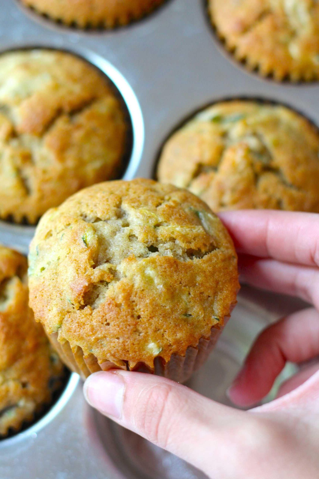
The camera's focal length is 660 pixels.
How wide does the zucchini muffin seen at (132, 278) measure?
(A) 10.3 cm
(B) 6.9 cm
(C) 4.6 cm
B

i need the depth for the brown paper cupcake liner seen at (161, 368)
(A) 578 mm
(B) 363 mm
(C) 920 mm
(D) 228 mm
D

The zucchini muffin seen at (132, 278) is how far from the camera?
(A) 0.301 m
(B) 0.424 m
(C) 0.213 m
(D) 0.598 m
C

